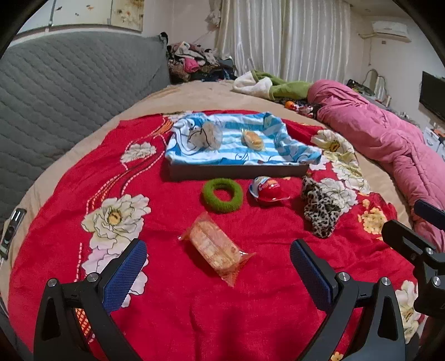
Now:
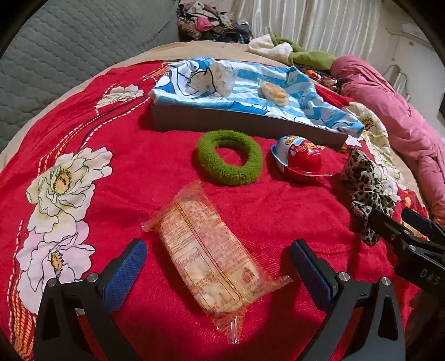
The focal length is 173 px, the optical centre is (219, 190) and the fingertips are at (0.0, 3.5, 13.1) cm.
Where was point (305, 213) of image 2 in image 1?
[271, 223]
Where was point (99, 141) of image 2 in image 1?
[135, 189]
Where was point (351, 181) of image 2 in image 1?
[305, 199]
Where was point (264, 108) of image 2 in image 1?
[245, 156]
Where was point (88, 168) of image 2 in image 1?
[134, 208]
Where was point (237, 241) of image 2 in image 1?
[229, 239]
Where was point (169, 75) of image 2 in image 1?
[175, 138]
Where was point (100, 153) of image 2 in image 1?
[140, 198]
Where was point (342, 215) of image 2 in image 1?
[297, 222]
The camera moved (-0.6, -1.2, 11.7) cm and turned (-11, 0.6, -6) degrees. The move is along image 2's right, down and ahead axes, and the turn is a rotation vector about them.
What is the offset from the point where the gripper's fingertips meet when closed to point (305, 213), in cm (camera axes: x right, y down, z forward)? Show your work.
Same point in image 1: (271, 223)
Lens distortion: too large to triangulate
Depth ≈ 14.1 cm
Right of the camera ≈ 7.7 cm
Down from the camera ≈ 2.1 cm
Offset = (right, down, depth) − fingertips = (7.7, 2.1, 14.1) − (0.0, 3.5, 13.1) = (7.7, -1.4, 1.0) cm
Would closing now pinch that exact spot? no
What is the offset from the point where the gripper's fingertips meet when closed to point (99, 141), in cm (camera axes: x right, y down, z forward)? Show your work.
Same point in image 1: (135, 189)
Lens distortion: too large to triangulate
Depth ≈ 17.4 cm
Right of the camera ≈ -15.3 cm
Down from the camera ≈ -6.3 cm
Offset = (right, down, depth) − fingertips = (-15.3, -6.3, 17.4) − (0.0, 3.5, 13.1) = (-15.3, -9.8, 4.3) cm
Would closing now pinch that exact spot? no
